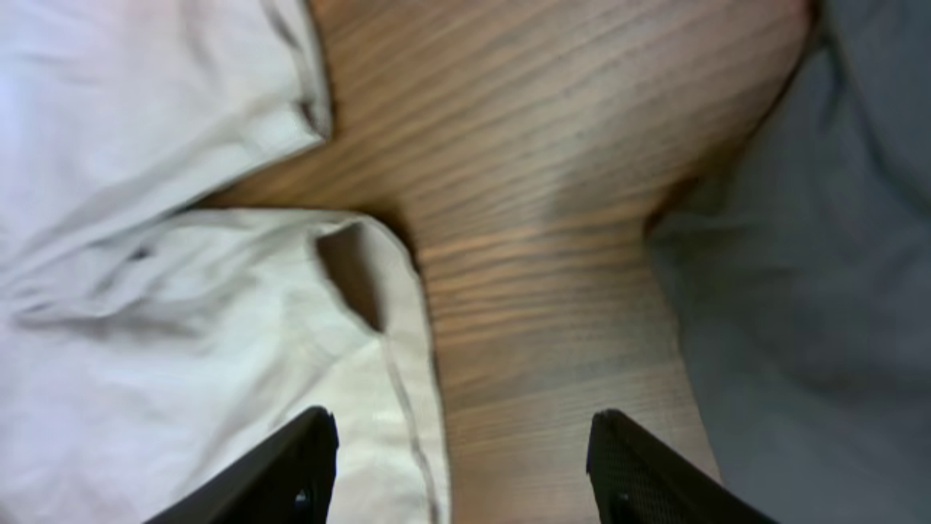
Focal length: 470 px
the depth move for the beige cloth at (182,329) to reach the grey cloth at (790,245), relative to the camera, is closer
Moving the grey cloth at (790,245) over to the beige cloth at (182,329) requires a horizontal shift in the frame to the left.
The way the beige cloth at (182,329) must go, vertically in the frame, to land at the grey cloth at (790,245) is up.
